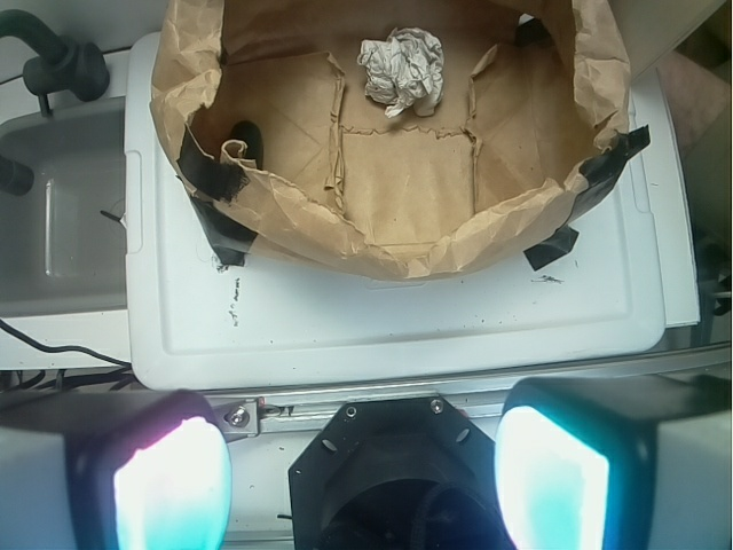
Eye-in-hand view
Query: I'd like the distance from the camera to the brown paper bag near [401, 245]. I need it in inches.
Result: About 11.2 inches
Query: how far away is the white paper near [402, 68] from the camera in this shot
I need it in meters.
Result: About 0.260 meters
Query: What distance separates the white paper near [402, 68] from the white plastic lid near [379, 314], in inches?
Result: About 7.0 inches
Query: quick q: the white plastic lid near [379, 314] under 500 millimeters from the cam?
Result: Yes
